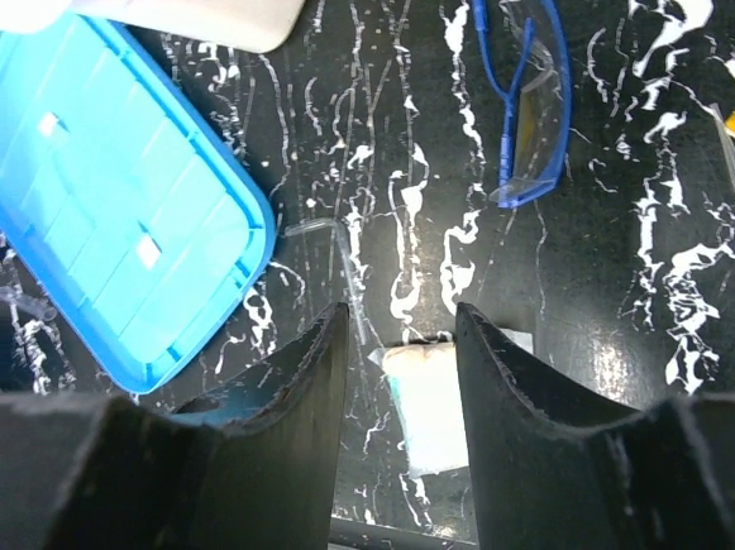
**Q: lateral offset of the blue lid from the end effector's fingertips. Reply in plain English.**
The lateral shift required before the jaws line up with the blue lid is 230 millimeters to the left.

**Question for the scene: gripper goes 400 millimeters ahead in its facing direction — is the blue lid still beyond it? Yes or no?**
no

